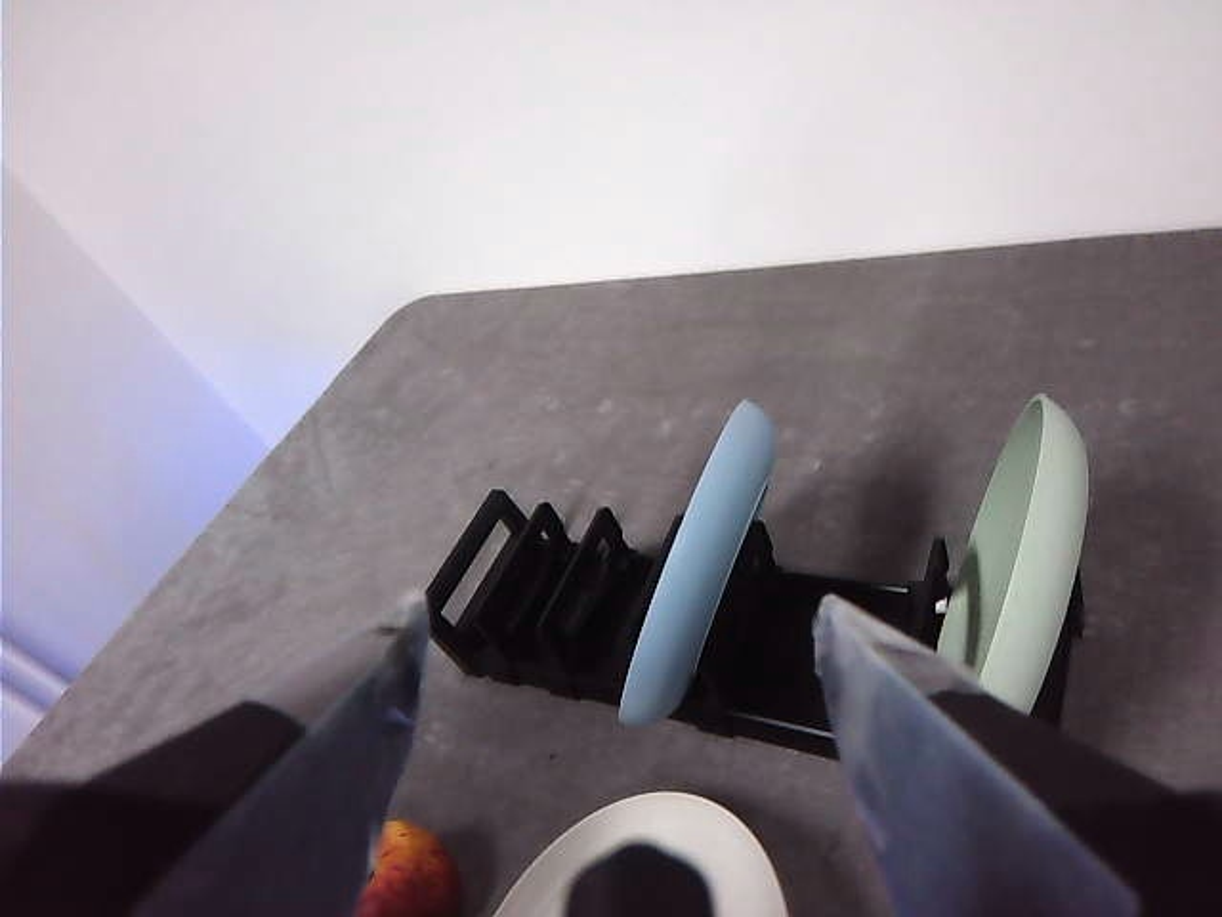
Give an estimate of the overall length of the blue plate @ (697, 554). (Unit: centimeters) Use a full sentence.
The overall length of the blue plate @ (697, 554) works out to 18.1 cm.
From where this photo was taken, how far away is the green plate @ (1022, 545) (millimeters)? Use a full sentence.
The distance from the camera to the green plate @ (1022, 545) is 324 mm.
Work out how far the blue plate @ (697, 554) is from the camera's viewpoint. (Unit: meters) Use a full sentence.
Measured from the camera, the blue plate @ (697, 554) is 0.401 m away.
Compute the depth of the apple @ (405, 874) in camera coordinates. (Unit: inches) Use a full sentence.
In this image, the depth of the apple @ (405, 874) is roughly 18.9 in.
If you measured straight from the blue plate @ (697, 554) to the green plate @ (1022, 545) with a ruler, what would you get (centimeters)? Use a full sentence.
The real-world distance between the blue plate @ (697, 554) and the green plate @ (1022, 545) is approximately 13.9 cm.
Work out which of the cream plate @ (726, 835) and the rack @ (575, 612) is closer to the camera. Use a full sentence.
Of the rack @ (575, 612) and the cream plate @ (726, 835), the one nearer the lens is the cream plate.
